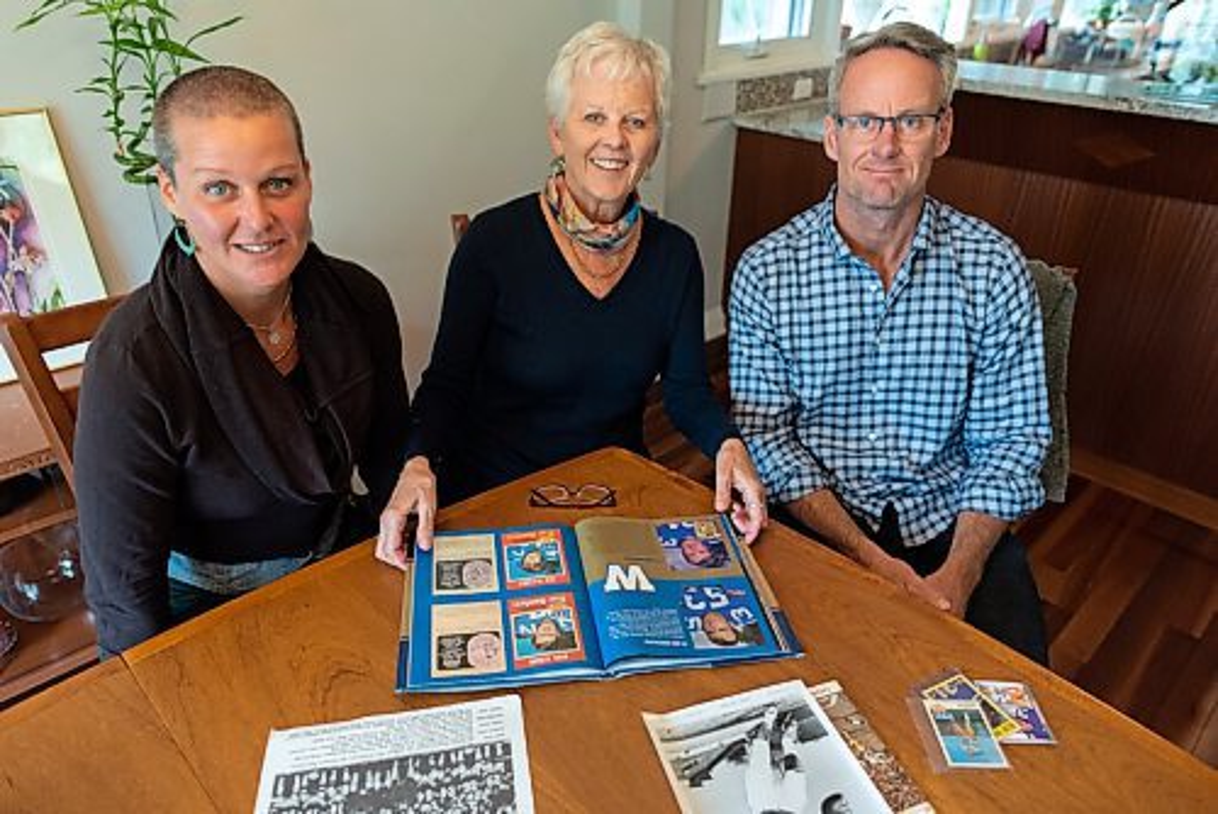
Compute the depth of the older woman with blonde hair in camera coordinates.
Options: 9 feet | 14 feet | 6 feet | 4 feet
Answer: 6 feet
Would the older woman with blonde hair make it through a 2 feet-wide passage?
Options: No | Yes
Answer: Yes
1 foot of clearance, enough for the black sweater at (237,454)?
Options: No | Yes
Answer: No
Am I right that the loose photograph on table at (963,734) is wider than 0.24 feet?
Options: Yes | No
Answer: No
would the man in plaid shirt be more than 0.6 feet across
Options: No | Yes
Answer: Yes
